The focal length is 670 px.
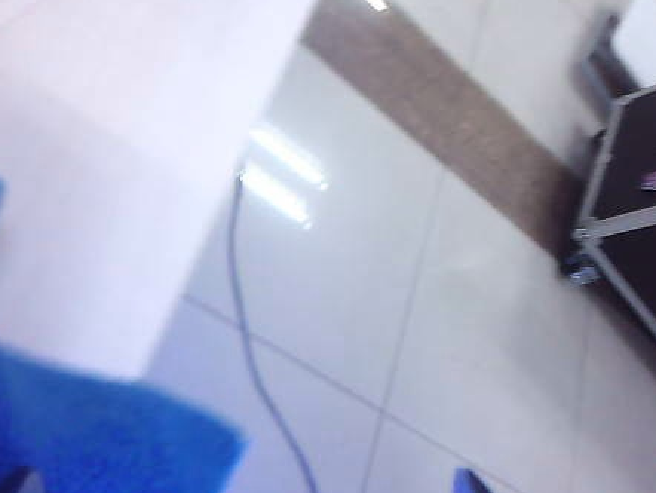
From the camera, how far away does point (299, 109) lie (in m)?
1.332

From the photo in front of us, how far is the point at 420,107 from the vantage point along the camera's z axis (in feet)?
5.137

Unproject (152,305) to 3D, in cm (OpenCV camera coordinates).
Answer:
(-6.8, 2.3, 25.9)

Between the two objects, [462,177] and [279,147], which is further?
[462,177]

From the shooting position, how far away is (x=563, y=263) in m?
1.770

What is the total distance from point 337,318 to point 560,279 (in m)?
0.755

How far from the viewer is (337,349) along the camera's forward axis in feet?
4.153

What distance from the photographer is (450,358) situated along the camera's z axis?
144.5 centimetres

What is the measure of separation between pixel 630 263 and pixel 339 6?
902 mm

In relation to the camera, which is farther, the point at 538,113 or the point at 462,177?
the point at 538,113

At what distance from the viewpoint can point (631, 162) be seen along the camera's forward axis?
1.693m

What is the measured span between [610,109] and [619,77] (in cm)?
10.3

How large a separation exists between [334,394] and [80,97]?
1043 mm

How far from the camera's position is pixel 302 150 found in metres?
1.314

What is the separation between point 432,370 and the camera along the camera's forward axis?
1.403m

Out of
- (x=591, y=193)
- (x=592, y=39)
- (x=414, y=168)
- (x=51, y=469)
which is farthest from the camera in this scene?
(x=592, y=39)

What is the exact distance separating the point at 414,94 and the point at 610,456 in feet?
3.332

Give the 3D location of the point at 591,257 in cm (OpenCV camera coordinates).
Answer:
(63.8, 2.6, 166.2)

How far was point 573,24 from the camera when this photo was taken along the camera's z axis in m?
2.115

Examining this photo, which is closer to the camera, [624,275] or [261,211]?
[261,211]

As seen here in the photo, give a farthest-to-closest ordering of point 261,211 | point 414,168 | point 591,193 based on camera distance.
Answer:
point 591,193 > point 414,168 > point 261,211

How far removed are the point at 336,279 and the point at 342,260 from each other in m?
0.043

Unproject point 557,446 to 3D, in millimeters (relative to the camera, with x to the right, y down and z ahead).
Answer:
(527, 458, 1606)
